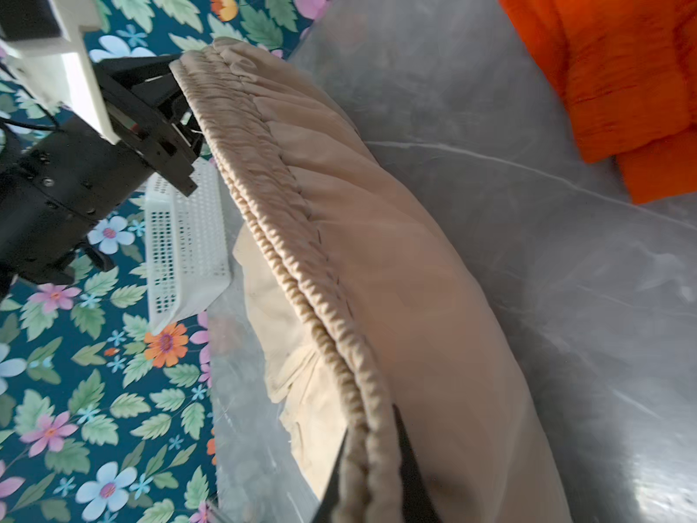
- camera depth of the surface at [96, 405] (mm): 669
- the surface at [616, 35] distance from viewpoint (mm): 136
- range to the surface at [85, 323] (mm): 685
